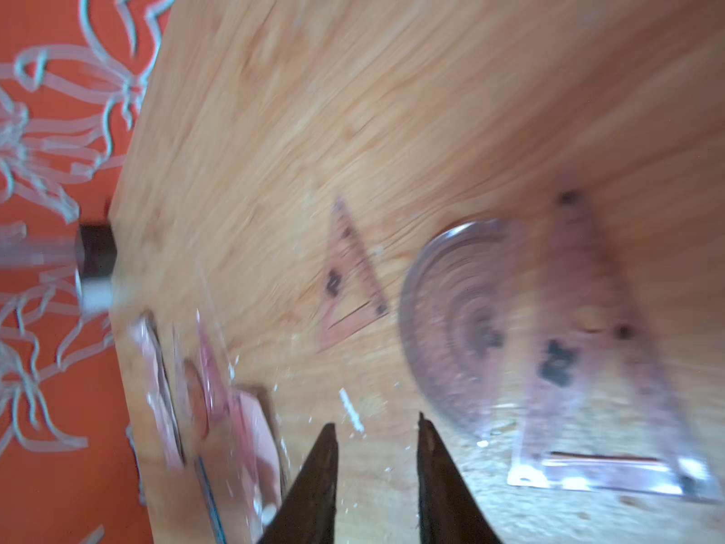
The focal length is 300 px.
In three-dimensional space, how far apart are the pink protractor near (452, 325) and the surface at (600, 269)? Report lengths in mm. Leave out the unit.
66

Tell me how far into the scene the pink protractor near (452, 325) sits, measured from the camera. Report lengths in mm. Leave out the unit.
151

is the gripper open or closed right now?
it's open

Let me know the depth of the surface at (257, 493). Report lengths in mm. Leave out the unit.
318

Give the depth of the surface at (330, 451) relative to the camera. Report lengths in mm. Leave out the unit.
82

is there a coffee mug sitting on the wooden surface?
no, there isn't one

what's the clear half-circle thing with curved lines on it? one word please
protractor

